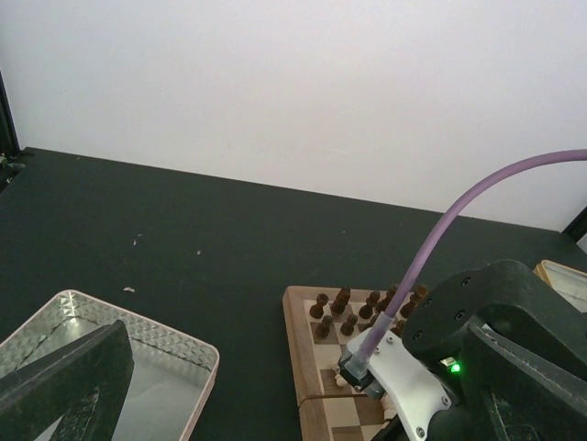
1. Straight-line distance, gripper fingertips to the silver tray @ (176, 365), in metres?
0.319 metres from the fingertips.
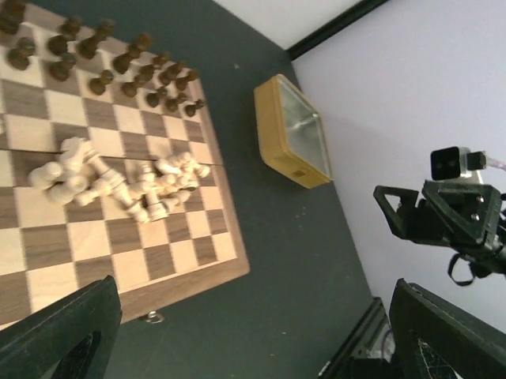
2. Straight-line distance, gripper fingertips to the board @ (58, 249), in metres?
0.194 metres from the fingertips.
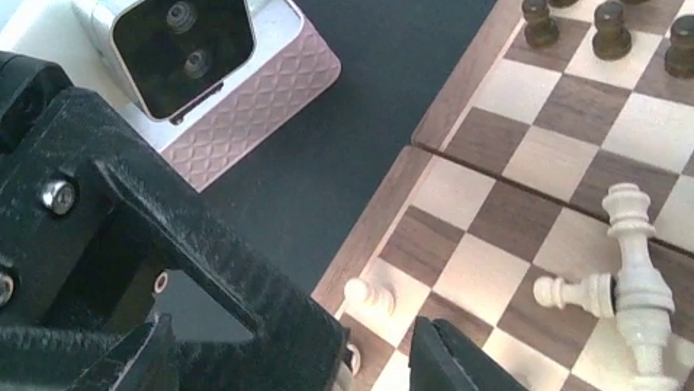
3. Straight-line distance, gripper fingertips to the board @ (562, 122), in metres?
0.205 metres from the fingertips.
